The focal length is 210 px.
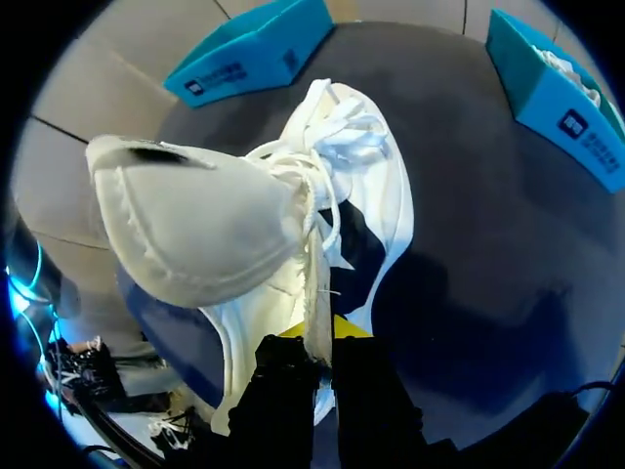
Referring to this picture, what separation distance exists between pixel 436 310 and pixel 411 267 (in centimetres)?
5.7

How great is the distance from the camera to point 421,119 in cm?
22.8

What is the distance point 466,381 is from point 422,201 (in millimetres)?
230

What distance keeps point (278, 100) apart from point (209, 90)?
0.216 meters

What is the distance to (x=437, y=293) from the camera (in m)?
0.195

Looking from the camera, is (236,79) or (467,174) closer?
(467,174)

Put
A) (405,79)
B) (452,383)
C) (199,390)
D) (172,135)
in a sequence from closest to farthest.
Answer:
(452,383)
(405,79)
(199,390)
(172,135)

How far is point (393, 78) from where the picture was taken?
0.251 meters

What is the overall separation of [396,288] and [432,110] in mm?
252

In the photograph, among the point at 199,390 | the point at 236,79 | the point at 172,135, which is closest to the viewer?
the point at 199,390

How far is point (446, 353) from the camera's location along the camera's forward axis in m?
0.179

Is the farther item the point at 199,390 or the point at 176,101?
the point at 176,101

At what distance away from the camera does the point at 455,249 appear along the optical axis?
7.71 inches

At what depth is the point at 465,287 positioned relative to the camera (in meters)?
0.186

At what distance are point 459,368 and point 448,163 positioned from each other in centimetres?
25.0

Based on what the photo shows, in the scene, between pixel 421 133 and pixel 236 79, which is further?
pixel 236 79

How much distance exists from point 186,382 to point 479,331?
0.527 metres

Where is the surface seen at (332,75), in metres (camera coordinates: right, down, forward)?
(0.011, -0.298, 0.285)

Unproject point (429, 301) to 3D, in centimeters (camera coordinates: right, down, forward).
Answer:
(11.2, 6.6, 19.7)

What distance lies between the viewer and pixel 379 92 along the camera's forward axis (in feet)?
0.831

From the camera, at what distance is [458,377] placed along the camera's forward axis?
0.166 m

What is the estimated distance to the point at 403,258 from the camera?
0.696ft

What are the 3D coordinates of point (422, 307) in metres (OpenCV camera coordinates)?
(0.104, 0.073, 0.198)
